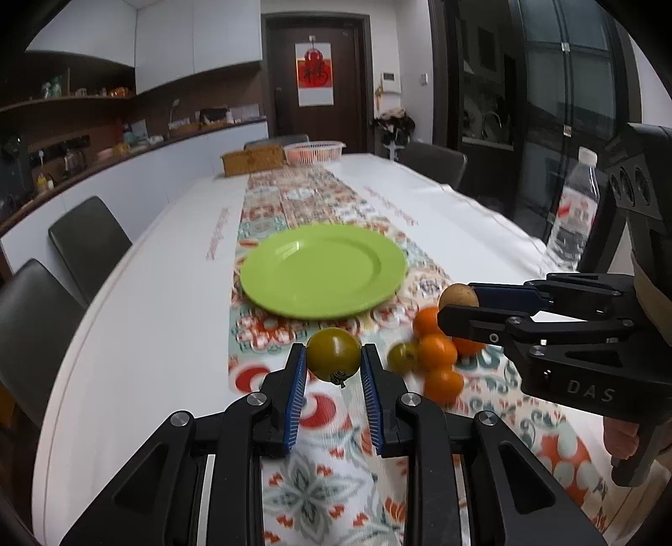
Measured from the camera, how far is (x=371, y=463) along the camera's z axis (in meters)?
0.156

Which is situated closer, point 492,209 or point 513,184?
point 513,184

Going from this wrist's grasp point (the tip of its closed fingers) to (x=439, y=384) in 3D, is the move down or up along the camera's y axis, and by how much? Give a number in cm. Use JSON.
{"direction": "down", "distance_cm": 4.3}

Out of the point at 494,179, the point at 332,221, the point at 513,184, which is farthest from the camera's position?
the point at 494,179

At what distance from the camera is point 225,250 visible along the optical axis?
0.423m

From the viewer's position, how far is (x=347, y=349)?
0.117 meters

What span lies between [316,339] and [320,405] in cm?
10.7

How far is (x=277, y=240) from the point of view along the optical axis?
39.6 centimetres

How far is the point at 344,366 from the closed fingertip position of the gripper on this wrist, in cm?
1.8

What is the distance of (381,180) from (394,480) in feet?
2.490

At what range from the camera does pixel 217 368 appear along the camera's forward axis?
23.0 cm

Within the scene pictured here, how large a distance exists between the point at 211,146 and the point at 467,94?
256.1 cm

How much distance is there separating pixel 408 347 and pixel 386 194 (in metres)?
0.508

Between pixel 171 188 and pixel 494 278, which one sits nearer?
pixel 494 278

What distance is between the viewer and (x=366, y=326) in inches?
10.63

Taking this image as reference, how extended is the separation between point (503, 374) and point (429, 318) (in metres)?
0.099

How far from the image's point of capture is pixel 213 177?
39.52 inches

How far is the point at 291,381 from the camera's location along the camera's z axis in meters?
0.097

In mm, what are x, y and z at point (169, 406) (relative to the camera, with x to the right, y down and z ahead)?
(-156, 116, 191)

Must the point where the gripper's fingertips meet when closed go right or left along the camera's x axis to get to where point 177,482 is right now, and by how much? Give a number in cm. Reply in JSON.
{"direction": "left", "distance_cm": 4.0}

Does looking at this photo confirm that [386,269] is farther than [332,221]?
No

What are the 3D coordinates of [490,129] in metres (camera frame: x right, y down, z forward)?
(1.804, -1.781, 2.155)

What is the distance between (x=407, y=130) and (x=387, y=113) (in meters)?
0.242

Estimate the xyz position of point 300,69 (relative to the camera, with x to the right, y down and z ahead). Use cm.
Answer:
(-29.4, -197.3, 174.3)

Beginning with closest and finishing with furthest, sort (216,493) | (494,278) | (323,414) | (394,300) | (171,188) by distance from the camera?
(216,493), (323,414), (394,300), (494,278), (171,188)

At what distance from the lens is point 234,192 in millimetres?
729

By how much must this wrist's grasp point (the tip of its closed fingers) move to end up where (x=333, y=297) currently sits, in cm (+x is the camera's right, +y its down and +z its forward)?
(0.1, -2.1, 17.3)
